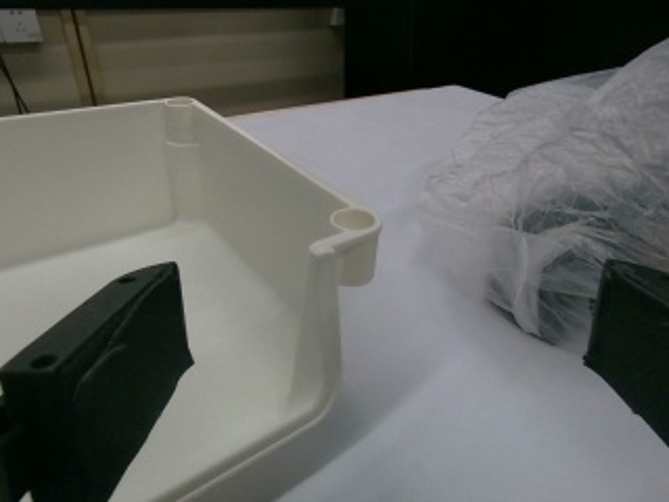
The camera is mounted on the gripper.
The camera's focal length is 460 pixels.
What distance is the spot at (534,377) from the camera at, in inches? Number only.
8.6
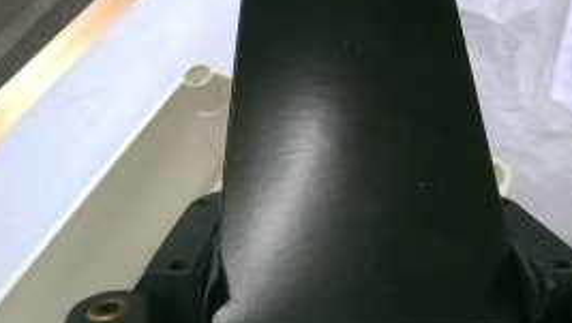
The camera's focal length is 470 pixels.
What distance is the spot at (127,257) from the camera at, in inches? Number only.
11.1
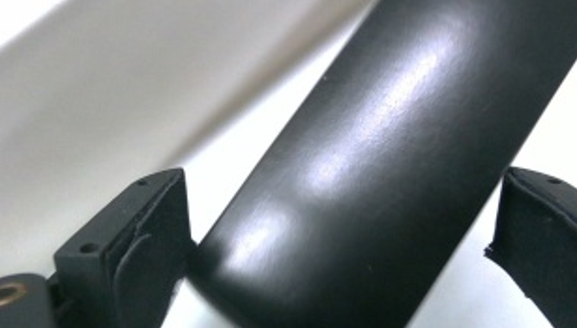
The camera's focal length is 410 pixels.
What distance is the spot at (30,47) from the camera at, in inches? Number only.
3.4
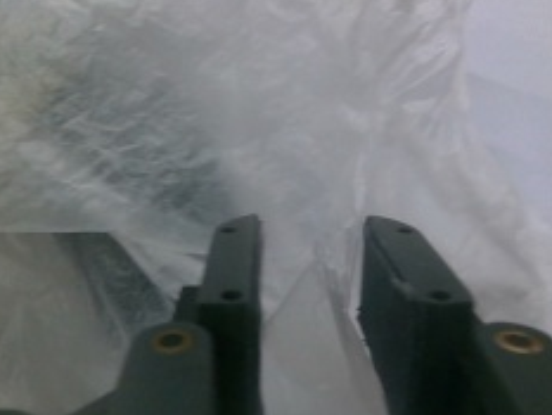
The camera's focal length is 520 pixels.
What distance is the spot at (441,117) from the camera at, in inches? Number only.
9.1
